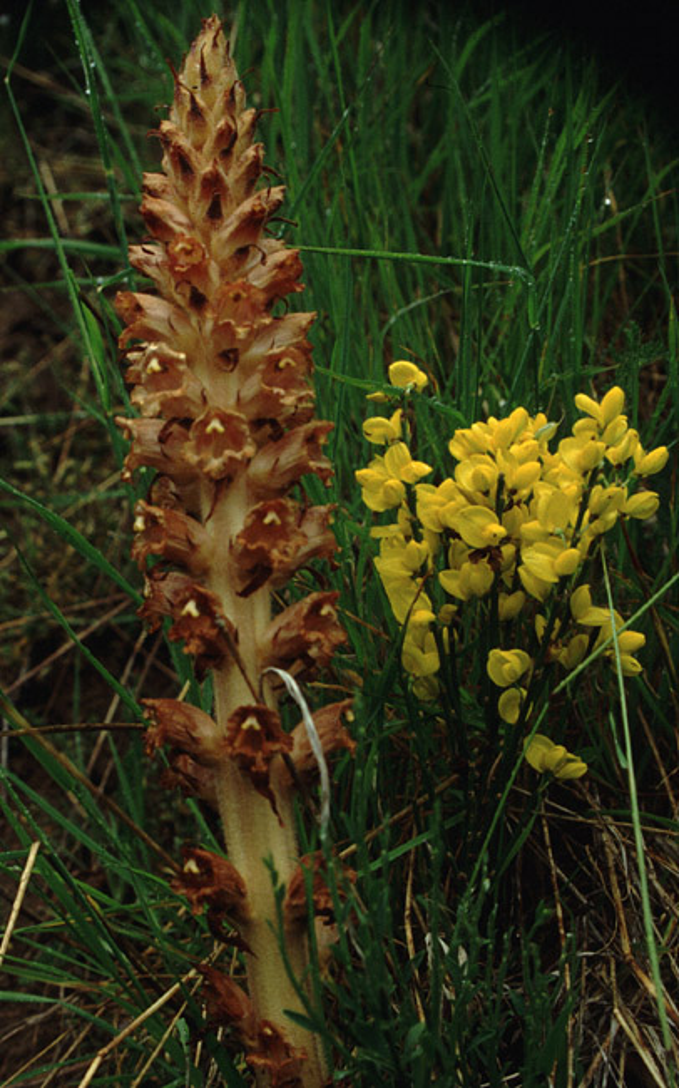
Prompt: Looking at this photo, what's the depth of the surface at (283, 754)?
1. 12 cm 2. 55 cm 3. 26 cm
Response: 2. 55 cm

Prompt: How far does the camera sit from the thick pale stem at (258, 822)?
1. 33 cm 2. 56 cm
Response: 2. 56 cm

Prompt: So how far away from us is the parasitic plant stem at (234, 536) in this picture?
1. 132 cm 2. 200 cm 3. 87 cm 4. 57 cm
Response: 4. 57 cm

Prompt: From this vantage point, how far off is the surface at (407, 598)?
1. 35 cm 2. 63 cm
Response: 2. 63 cm

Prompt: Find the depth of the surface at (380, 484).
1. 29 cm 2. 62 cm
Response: 2. 62 cm

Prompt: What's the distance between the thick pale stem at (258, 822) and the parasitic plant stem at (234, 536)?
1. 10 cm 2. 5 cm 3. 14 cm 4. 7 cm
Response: 1. 10 cm

